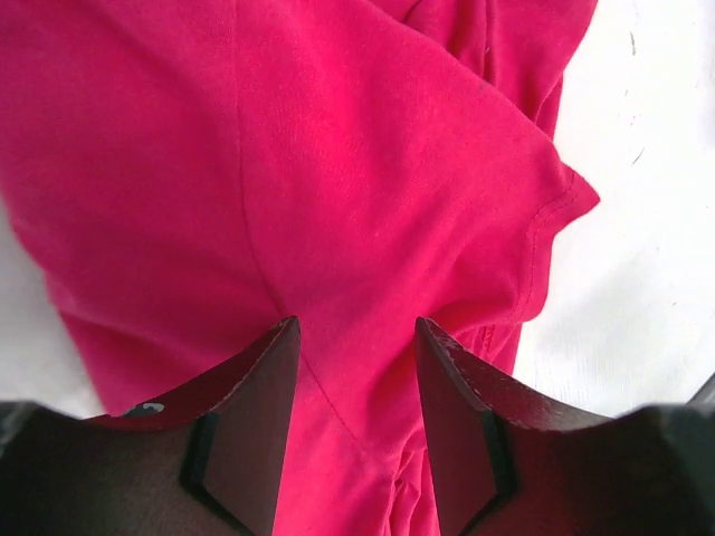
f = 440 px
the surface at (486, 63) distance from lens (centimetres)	19.2
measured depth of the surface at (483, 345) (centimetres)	23.2
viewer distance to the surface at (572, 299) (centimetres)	29.4
